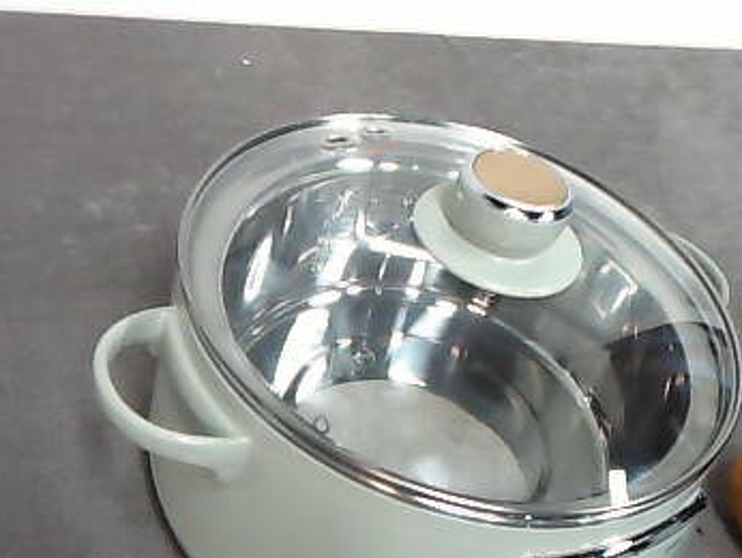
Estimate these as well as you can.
Q: How far does the lid at 470,331 extend at its longest in centimetres? Just the number.
A: 23.4
Q: Checking: how far is the lid at 470,331 from my camera right now in centimetres? Just the number.
A: 50.9
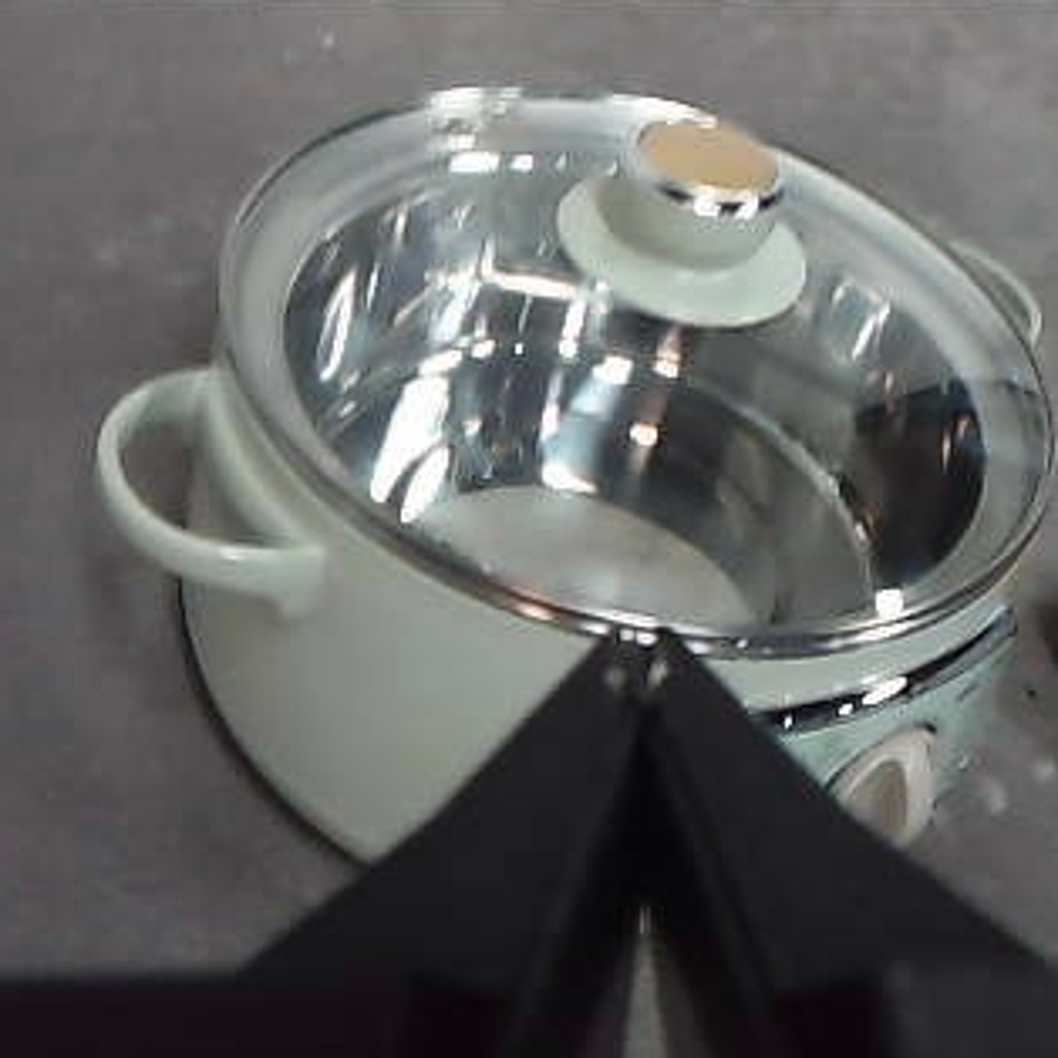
Q: Checking: how far is the pot handle at 166,402 from my camera right now in centimetres? Just the number.
A: 39.4
